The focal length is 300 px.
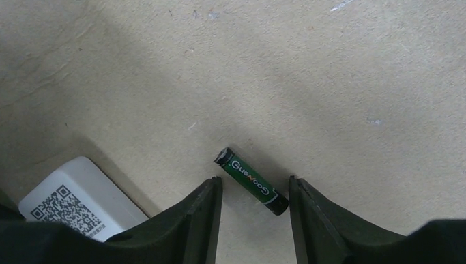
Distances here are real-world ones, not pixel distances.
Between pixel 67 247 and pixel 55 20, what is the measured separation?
14.0 cm

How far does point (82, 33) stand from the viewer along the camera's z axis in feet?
0.471

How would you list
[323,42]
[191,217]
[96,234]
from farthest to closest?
[96,234], [323,42], [191,217]

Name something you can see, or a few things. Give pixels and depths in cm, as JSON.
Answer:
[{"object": "dark battery", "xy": [251, 181], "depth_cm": 14.6}]

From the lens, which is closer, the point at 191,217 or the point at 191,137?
the point at 191,217

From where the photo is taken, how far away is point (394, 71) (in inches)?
5.10

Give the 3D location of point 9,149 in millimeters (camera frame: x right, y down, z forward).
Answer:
(-118, 9, 168)

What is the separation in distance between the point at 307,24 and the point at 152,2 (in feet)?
0.231

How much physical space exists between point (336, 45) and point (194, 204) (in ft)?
0.301

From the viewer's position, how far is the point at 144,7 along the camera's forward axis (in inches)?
5.36

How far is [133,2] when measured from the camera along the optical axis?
136 millimetres

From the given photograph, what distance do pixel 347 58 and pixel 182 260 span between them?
108 millimetres

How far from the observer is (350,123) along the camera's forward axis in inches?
5.49

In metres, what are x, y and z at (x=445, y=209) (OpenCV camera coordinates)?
(0.111, 0.041, 0.146)

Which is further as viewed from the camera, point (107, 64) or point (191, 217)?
point (107, 64)

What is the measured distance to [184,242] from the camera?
0.249 ft

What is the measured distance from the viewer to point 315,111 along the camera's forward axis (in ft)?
0.459

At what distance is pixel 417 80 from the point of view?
0.129 metres
